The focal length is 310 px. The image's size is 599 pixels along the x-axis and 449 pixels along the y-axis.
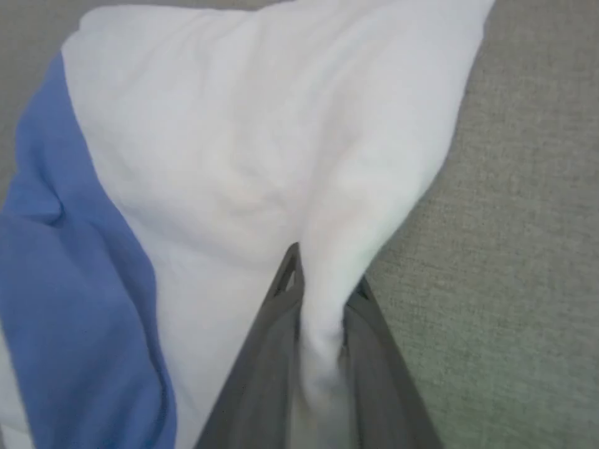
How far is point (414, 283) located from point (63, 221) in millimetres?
139

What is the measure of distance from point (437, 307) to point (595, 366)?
4.4 centimetres

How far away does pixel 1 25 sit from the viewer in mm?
263

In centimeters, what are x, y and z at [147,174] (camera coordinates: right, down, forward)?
(-5.7, -1.9, 11.8)

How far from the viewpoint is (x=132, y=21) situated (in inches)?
5.05

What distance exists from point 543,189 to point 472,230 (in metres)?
0.025

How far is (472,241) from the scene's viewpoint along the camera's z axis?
0.097m

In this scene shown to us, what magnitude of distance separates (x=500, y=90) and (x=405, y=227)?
0.198ft

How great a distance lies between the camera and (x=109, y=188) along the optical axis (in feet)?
0.404

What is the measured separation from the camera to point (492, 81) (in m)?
0.108

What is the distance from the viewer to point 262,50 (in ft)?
0.382

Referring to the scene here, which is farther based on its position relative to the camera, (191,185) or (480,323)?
(191,185)

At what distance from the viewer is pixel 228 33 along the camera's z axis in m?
0.121

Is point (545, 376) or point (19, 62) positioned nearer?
point (545, 376)

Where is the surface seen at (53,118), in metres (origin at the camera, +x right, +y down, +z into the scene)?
(-0.102, -0.044, 0.127)

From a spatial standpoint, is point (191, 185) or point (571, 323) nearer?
point (571, 323)

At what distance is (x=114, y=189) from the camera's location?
122 millimetres

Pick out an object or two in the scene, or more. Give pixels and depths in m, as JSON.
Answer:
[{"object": "garment", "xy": [219, 156], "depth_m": 0.115}]
